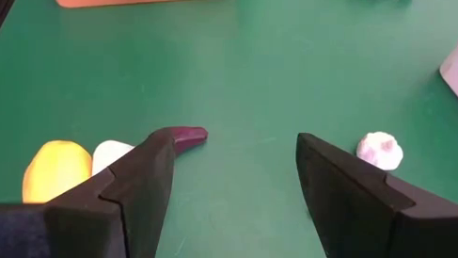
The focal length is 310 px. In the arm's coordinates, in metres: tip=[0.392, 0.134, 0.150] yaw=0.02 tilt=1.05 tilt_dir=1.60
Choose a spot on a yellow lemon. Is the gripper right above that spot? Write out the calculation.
Yellow lemon: at (56, 172)
Spot straight below the gripper: (227, 244)
Error right in the image ≈ -0.116 m
Error up in the image ≈ 0.032 m
Image right, in the arm's axes = (cos(yaw), sin(yaw)) = (cos(0.02), sin(0.02)) = (1.000, 0.020)
Image up, in the arm's axes = (-sin(yaw), cos(yaw)) = (-0.020, 1.000)
Move = error right × image right + error up × image up = -0.116 × (1.000, 0.020) + 0.032 × (-0.020, 1.000) = (-0.117, 0.030) m
New position = tip + move = (0.392, 0.134) + (-0.117, 0.030) = (0.275, 0.164) m
Distance to move = √((-0.117)² + 0.030²) = 0.121 m
Lined up (within 0.02 m)? 0.121 ≥ 0.02, so no
